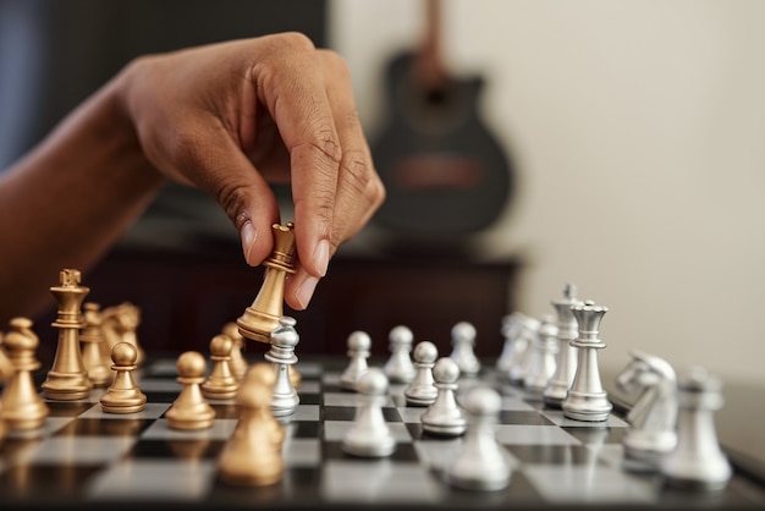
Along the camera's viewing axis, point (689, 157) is 3.09 m out.
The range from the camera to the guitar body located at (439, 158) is 2.80 m.
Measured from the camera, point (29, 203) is 1.77 m away.
